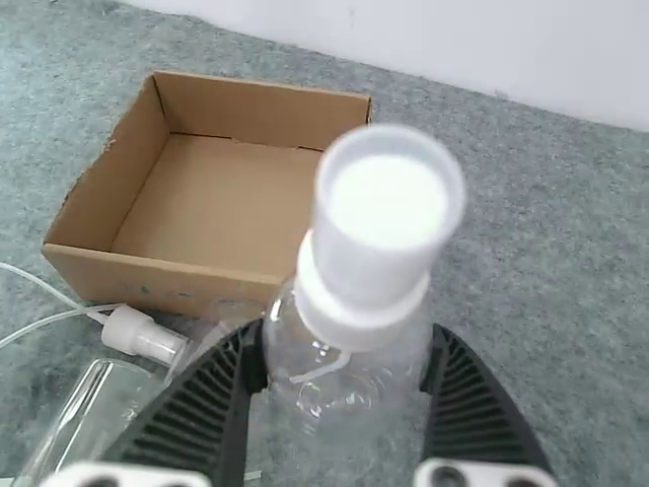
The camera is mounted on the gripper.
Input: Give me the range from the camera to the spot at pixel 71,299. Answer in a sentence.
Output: Relative to the camera, the spot at pixel 71,299 sits at a depth of 10.4 inches.
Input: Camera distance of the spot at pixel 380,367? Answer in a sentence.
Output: The scene depth at the spot at pixel 380,367 is 4.3 inches.
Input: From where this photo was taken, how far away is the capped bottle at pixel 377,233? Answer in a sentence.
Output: Along the camera's viewing axis, the capped bottle at pixel 377,233 is 2.4 inches out.
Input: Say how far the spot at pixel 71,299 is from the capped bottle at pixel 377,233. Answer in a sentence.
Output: The distance of the spot at pixel 71,299 from the capped bottle at pixel 377,233 is about 10.1 inches.
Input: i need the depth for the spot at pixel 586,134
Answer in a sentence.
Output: Seen from the camera, the spot at pixel 586,134 lies at a depth of 13.4 inches.
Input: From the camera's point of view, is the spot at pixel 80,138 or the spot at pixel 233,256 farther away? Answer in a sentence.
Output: Ranking the spot at pixel 233,256 and the spot at pixel 80,138 by depth, the farther comes out as the spot at pixel 80,138.
